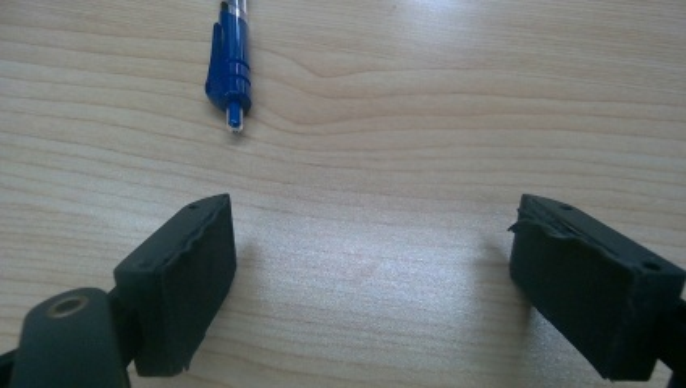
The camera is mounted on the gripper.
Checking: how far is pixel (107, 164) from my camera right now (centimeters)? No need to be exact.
12 centimeters

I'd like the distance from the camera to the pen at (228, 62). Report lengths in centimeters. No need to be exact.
13 centimeters

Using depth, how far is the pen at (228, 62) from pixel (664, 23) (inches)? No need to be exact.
7 inches

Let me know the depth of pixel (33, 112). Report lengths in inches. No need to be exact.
5 inches

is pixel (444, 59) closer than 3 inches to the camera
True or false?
False

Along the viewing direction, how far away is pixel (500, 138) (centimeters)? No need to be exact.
13 centimeters

